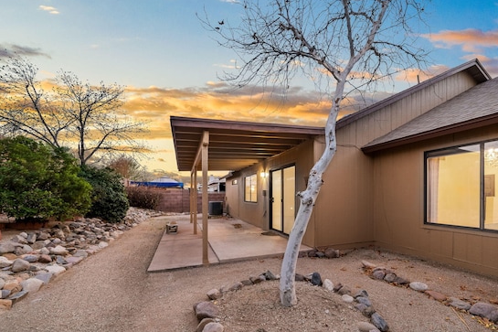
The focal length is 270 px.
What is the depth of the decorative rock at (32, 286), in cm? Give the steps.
Edge pixels: (21, 284), (43, 284)
True size ≈ 30.5 cm
Size in pixels = 43 - 21 = 22 px
Depth = focal length · true size / size in pixels = 270 · 30.5 / 22 = 374.3 cm
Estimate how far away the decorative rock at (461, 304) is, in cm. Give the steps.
Edge pixels: (448, 299), (470, 307)
True size ≈ 27.7 cm
Size in pixels = √((470 - 448)² + (307 - 299)²) = 23 px
Depth = focal length · true size / size in pixels = 270 · 27.7 / 23 = 325.2 cm
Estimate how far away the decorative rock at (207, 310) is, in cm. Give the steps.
Edge pixels: (193, 310), (218, 310)
True size ≈ 26.5 cm
Size in pixels = 218 - 193 = 25 px
Depth = focal length · true size / size in pixels = 270 · 26.5 / 25 = 286.2 cm
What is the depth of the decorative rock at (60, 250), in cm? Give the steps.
Edge pixels: (49, 250), (68, 251)
True size ≈ 36.4 cm
Size in pixels = √((68 - 49)² + (251 - 250)²) = 19 px
Depth = focal length · true size / size in pixels = 270 · 36.4 / 19 = 517.3 cm
